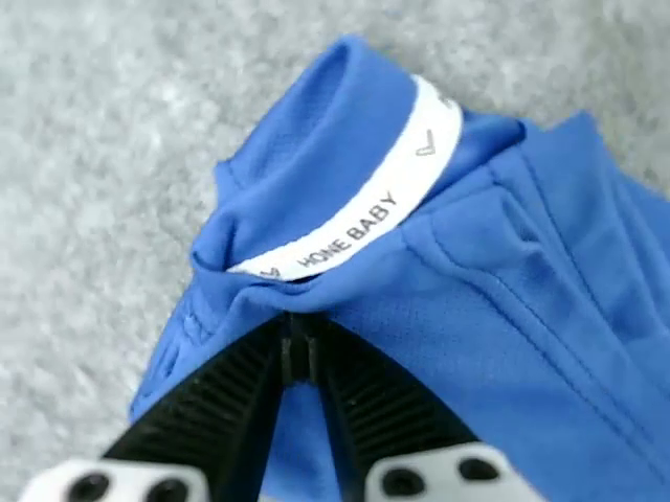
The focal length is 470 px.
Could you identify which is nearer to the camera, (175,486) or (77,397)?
(175,486)

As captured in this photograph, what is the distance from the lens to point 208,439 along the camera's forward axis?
3.37 inches

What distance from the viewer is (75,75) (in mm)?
121

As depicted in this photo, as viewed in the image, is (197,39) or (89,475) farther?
(197,39)

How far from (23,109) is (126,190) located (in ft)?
0.107

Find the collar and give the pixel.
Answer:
(314, 157)

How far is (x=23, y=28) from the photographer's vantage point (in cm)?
11.9

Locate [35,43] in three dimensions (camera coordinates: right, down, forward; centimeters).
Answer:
(-7.2, -5.0, 11.9)

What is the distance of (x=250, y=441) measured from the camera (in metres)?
0.093

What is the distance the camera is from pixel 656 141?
0.127 m

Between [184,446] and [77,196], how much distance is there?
0.076 meters

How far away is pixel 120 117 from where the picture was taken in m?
0.122

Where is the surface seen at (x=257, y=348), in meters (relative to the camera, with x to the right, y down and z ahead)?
(-0.015, 0.025, 0.114)

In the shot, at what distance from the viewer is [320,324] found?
0.124m

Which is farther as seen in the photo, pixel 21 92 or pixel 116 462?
pixel 21 92

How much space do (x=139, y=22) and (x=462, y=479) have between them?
0.122 meters

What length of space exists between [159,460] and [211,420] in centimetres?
1.2

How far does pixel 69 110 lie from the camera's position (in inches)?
4.81

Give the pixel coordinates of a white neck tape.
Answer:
(366, 210)
